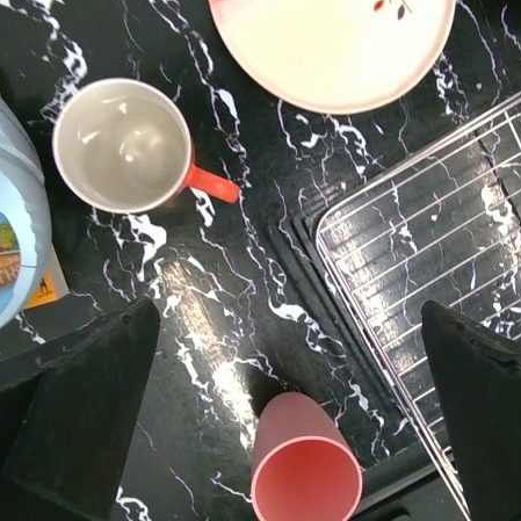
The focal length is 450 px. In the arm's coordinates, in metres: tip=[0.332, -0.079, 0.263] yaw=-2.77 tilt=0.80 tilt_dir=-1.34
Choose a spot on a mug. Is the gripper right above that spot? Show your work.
Mug: at (122, 146)
Spot straight below the gripper: (255, 247)
Error right in the image ≈ -0.107 m
Error up in the image ≈ 0.083 m
Image right, in the arm's axes = (cos(yaw), sin(yaw)) = (cos(-2.77), sin(-2.77)) = (-0.932, -0.363)
Image up, in the arm's axes = (-sin(yaw), cos(yaw)) = (0.363, -0.932)
Move = error right * image right + error up * image up = -0.107 * (-0.932, -0.363) + 0.083 * (0.363, -0.932) = (0.130, -0.039) m
Goal = tip + move = (0.332, -0.079) + (0.130, -0.039) = (0.462, -0.118) m
Distance to move = sqrt(0.130^2 + (-0.039)^2) = 0.136 m
Lined up (within 0.02 m)? 0.136 >= 0.02, so no
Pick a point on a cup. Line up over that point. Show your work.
Cup: at (304, 469)
Spot straight below the gripper: (255, 247)
Error right in the image ≈ 0.038 m
Error up in the image ≈ -0.176 m
Image right, in the arm's axes = (cos(yaw), sin(yaw)) = (cos(-2.77), sin(-2.77)) = (-0.932, -0.363)
Image up, in the arm's axes = (-sin(yaw), cos(yaw)) = (0.363, -0.932)
Move = error right * image right + error up * image up = 0.038 * (-0.932, -0.363) + (-0.176) * (0.363, -0.932) = (-0.099, 0.150) m
Goal = tip + move = (0.332, -0.079) + (-0.099, 0.150) = (0.233, 0.071) m
Distance to move = sqrt((-0.099)^2 + 0.150^2) = 0.180 m
Lined up before moving (within 0.02 m)? 0.180 >= 0.02, so no
